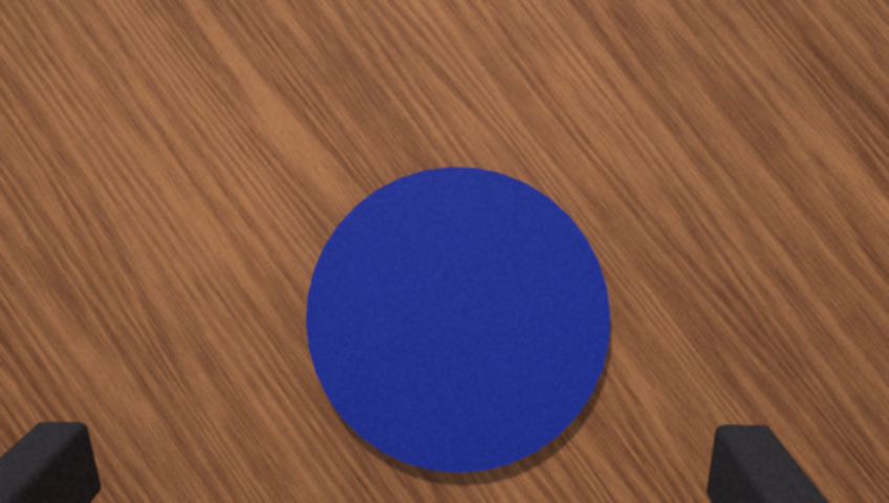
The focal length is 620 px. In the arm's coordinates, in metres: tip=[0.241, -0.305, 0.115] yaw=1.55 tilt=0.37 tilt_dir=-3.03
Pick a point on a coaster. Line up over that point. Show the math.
Coaster: pixel (457, 320)
Going straight down, the gripper lands at: (442, 375)
Offset right in the picture: about 0.004 m
Offset up in the picture: about 0.016 m
Picture right, in the arm's axes = (cos(yaw), sin(yaw)) = (cos(1.55), sin(1.55)) = (0.021, 1.000)
Picture up, in the arm's axes = (-sin(yaw), cos(yaw)) = (-1.000, 0.021)
Move = offset right * picture right + offset up * picture up = 0.004 * (0.021, 1.000) + 0.016 * (-1.000, 0.021) = (-0.016, 0.004) m
New position = tip + move = (0.241, -0.305) + (-0.016, 0.004) = (0.225, -0.301) m
Length of the move = sqrt((-0.016)^2 + 0.004^2) = 0.016 m
Already lined up (within 0.02 m)? 0.016 < 0.02, so yes
